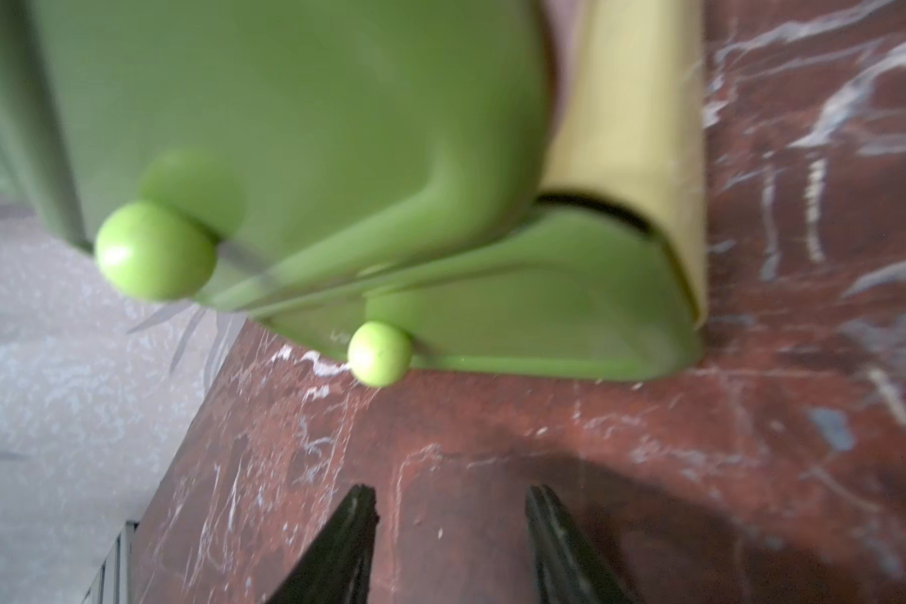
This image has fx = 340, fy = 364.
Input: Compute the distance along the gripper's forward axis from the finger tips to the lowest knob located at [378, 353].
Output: 3.9 centimeters forward.
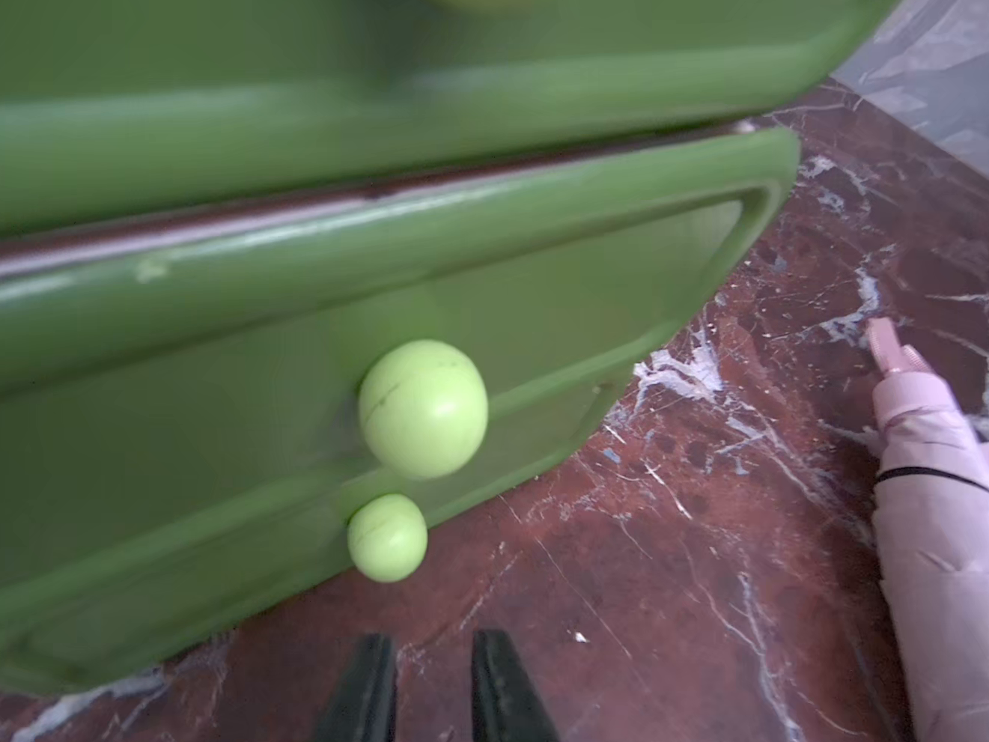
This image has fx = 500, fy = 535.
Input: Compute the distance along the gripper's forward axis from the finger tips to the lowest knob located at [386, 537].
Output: 4.4 centimeters forward.
